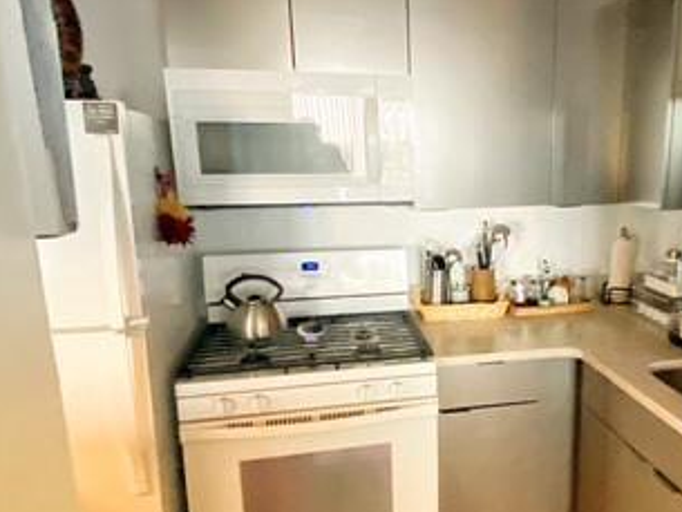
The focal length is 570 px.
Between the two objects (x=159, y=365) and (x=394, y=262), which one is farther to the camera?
(x=394, y=262)

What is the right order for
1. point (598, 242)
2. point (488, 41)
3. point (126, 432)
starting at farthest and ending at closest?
point (598, 242)
point (488, 41)
point (126, 432)

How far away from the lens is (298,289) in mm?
2272

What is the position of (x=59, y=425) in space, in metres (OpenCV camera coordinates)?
(-0.24, 0.15, 0.57)

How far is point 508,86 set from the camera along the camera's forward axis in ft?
6.54

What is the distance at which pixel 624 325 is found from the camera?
6.65 ft

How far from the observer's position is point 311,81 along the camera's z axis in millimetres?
1927

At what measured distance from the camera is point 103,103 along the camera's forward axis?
155 cm

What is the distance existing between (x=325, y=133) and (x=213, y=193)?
0.41 metres

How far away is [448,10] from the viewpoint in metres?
1.95

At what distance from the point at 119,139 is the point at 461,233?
1.34 m

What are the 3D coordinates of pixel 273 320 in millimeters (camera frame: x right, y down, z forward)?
(-193, 217, 1953)

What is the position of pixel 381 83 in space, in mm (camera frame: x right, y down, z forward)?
(157, -570, 1938)

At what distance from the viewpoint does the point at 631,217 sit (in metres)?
2.37

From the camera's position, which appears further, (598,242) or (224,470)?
(598,242)

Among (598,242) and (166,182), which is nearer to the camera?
(166,182)

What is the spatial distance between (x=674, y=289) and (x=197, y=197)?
1.68 metres

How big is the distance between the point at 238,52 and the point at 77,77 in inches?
18.8

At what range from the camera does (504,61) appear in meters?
1.98

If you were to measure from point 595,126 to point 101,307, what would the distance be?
1.72m

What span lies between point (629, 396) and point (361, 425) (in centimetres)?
82

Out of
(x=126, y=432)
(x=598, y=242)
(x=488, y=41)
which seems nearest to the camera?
(x=126, y=432)

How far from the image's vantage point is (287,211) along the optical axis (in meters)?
2.36
